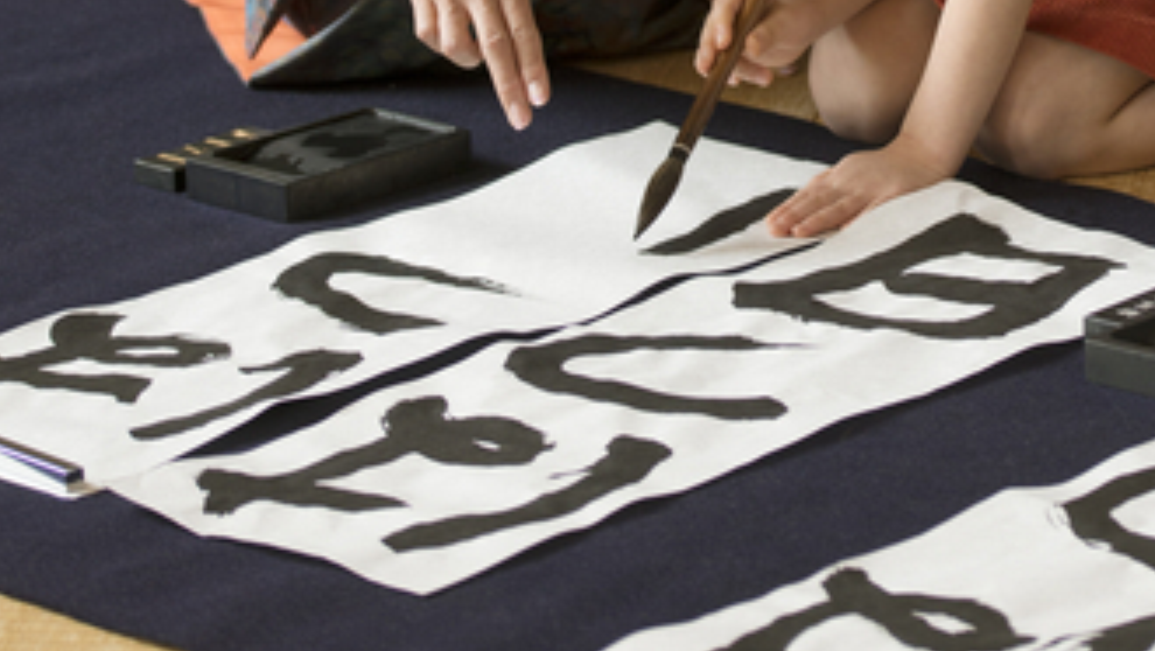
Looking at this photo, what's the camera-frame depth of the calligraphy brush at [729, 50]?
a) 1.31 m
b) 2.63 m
b
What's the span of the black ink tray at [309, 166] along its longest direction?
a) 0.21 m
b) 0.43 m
a
